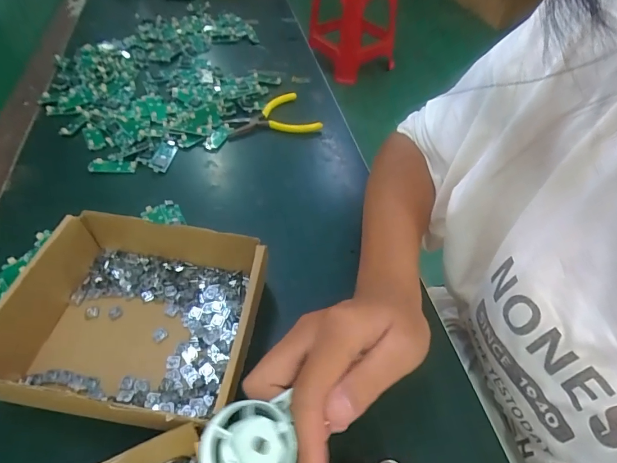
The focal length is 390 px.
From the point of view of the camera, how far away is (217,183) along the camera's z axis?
0.43 metres

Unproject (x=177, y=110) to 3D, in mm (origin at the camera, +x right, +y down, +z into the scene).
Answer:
(-168, -156, 501)

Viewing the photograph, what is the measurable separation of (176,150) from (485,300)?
36.9 centimetres

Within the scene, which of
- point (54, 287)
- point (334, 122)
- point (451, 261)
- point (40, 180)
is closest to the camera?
point (54, 287)

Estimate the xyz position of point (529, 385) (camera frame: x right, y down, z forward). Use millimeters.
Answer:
(159, 111, 281)

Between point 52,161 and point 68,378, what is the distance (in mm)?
273

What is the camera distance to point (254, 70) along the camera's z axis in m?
0.60

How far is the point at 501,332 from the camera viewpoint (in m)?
0.29

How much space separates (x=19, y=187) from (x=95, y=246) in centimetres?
14.8

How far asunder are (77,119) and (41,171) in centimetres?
9.0

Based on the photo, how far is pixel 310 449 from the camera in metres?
0.18

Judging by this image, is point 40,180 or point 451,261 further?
point 40,180

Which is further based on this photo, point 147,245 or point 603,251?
point 147,245

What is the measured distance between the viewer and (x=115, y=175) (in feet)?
1.42

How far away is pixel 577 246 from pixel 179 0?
2.554 feet

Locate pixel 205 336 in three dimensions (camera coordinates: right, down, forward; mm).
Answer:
(-80, 82, 304)

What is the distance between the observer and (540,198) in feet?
0.84

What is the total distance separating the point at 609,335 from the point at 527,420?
0.11 metres

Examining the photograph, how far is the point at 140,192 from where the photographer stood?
0.41 m

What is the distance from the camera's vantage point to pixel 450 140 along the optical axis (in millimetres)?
346

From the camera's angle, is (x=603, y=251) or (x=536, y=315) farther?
(x=536, y=315)

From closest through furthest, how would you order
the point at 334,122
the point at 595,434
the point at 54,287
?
the point at 595,434, the point at 54,287, the point at 334,122

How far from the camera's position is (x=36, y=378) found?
0.912ft
